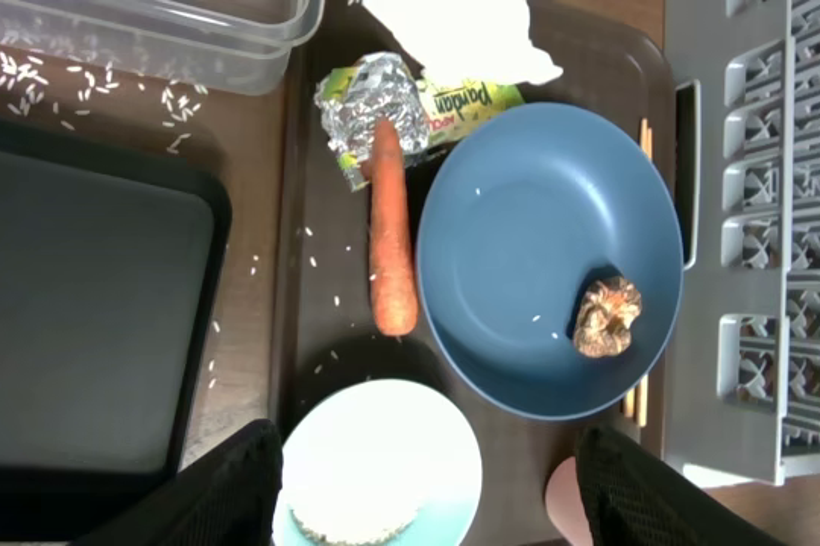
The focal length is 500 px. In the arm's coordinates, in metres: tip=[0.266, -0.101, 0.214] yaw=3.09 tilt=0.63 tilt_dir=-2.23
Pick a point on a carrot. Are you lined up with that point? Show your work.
Carrot: pixel (391, 249)
Going straight down, the gripper lands at: (292, 346)
Error right in the image ≈ 0.052 m
Error up in the image ≈ 0.058 m
Image right, in the arm's axes = (cos(yaw), sin(yaw)) = (cos(3.09), sin(3.09)) = (-0.999, 0.052)
Image up, in the arm's axes = (-sin(yaw), cos(yaw)) = (-0.052, -0.999)
Move = error right * image right + error up * image up = 0.052 * (-0.999, 0.052) + 0.058 * (-0.052, -0.999) = (-0.055, -0.055) m
Target = tip + move = (0.266, -0.101) + (-0.055, -0.055) = (0.211, -0.156) m
Length of the move = sqrt((-0.055)^2 + (-0.055)^2) = 0.078 m
Lined up (within 0.02 m)? 0.078 >= 0.02, so no
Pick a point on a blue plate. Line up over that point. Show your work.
Blue plate: pixel (548, 214)
Going straight down, the gripper lands at: (292, 346)
Error right in the image ≈ 0.180 m
Error up in the image ≈ 0.091 m
Image right, in the arm's axes = (cos(yaw), sin(yaw)) = (cos(3.09), sin(3.09)) = (-0.999, 0.052)
Image up, in the arm's axes = (-sin(yaw), cos(yaw)) = (-0.052, -0.999)
Move = error right * image right + error up * image up = 0.180 * (-0.999, 0.052) + 0.091 * (-0.052, -0.999) = (-0.185, -0.082) m
Target = tip + move = (0.266, -0.101) + (-0.185, -0.082) = (0.081, -0.183) m
Length of the move = sqrt((-0.185)^2 + (-0.082)^2) = 0.202 m
Lined up already (within 0.02 m)? 0.202 >= 0.02, so no
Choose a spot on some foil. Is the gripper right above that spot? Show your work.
Foil: pixel (363, 105)
Going straight down, the gripper lands at: (292, 346)
Error right in the image ≈ 0.036 m
Error up in the image ≈ 0.145 m
Image right, in the arm's axes = (cos(yaw), sin(yaw)) = (cos(3.09), sin(3.09)) = (-0.999, 0.052)
Image up, in the arm's axes = (-sin(yaw), cos(yaw)) = (-0.052, -0.999)
Move = error right * image right + error up * image up = 0.036 * (-0.999, 0.052) + 0.145 * (-0.052, -0.999) = (-0.044, -0.143) m
Target = tip + move = (0.266, -0.101) + (-0.044, -0.143) = (0.222, -0.244) m
Length of the move = sqrt((-0.044)^2 + (-0.143)^2) = 0.150 m
Lined up (within 0.02 m)? 0.150 >= 0.02, so no
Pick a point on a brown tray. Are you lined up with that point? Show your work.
Brown tray: pixel (617, 81)
Going straight down, the gripper lands at: (292, 346)
Error right in the image ≈ 0.245 m
Error up in the image ≈ 0.204 m
Image right, in the arm's axes = (cos(yaw), sin(yaw)) = (cos(3.09), sin(3.09)) = (-0.999, 0.052)
Image up, in the arm's axes = (-sin(yaw), cos(yaw)) = (-0.052, -0.999)
Move = error right * image right + error up * image up = 0.245 * (-0.999, 0.052) + 0.204 * (-0.052, -0.999) = (-0.255, -0.191) m
Target = tip + move = (0.266, -0.101) + (-0.255, -0.191) = (0.011, -0.292) m
Length of the move = sqrt((-0.255)^2 + (-0.191)^2) = 0.319 m
Lined up (within 0.02 m)? 0.319 >= 0.02, so no
